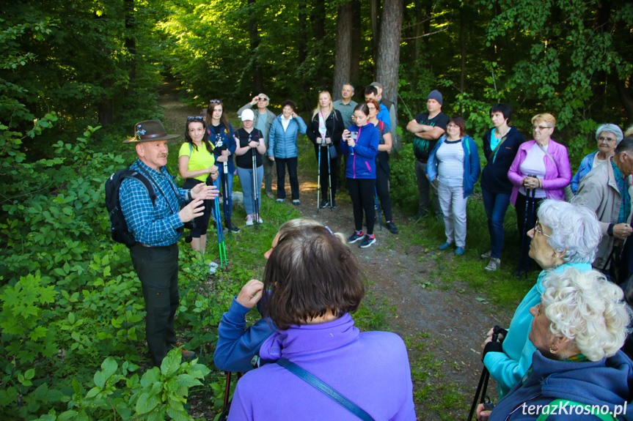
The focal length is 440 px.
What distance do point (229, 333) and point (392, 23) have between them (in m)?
9.06

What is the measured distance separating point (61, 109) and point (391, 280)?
8598 mm

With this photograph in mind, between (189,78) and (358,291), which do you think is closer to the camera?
(358,291)

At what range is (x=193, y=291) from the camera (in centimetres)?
441

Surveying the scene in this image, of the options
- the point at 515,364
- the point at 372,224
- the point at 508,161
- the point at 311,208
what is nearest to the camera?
the point at 515,364

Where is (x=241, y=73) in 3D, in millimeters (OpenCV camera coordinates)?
(-3290, -6031, 19188)

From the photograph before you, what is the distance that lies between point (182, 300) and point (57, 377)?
1.02 meters

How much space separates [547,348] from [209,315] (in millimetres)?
2998

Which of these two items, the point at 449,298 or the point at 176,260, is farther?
the point at 449,298

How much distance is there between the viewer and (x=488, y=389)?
11.8 ft

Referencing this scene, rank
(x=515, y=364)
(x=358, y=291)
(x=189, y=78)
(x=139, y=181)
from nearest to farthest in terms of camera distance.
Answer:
(x=358, y=291), (x=515, y=364), (x=139, y=181), (x=189, y=78)

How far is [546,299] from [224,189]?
5.14 metres

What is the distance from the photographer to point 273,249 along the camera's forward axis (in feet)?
5.22

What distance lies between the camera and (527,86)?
9500mm

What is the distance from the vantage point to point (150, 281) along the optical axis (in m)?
3.29

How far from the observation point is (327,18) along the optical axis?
51.1ft

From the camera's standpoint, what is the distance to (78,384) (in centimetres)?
192

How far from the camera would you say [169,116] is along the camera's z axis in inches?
749

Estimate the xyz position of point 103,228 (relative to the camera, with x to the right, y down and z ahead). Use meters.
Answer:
(-2.77, 0.23, 5.68)

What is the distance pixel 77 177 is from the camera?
581cm

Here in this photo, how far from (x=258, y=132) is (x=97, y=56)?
5.72 metres

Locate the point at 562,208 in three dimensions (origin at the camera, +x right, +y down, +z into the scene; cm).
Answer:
(142, -1, 253)

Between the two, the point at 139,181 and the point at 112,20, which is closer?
the point at 139,181
